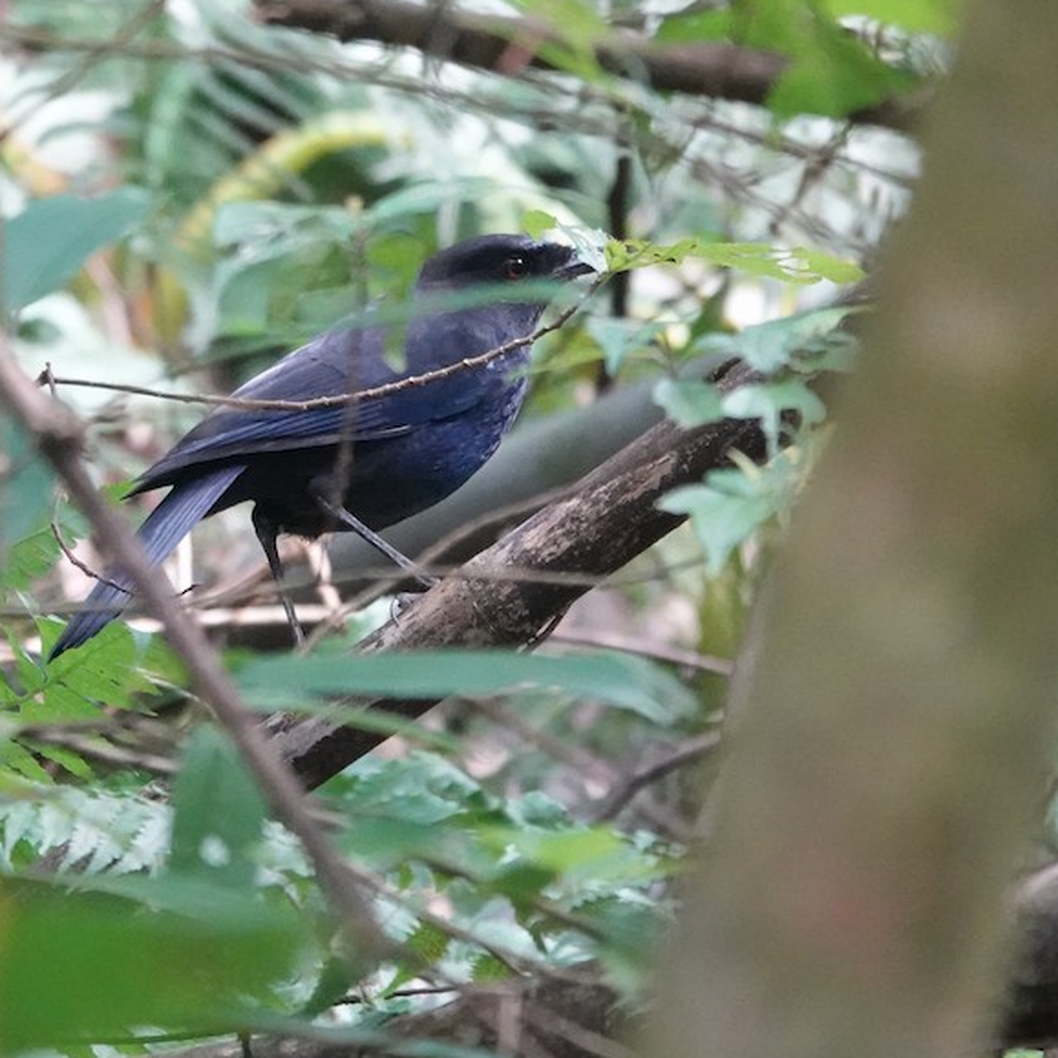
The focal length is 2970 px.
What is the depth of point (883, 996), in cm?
74.6
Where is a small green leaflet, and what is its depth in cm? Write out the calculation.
Location: (466, 680)
Edge pixels: (238, 675), (686, 687)
Span in pixels = √((686 − 238)² + (687 − 675)²) = 448 px
Actual span ≈ 12.8 cm
Distance from the camera = focal length × actual span ÷ span in pixels = 2970 × 12.8 ÷ 448 = 84.9 cm
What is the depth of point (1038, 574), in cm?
75.4
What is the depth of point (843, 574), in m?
0.755
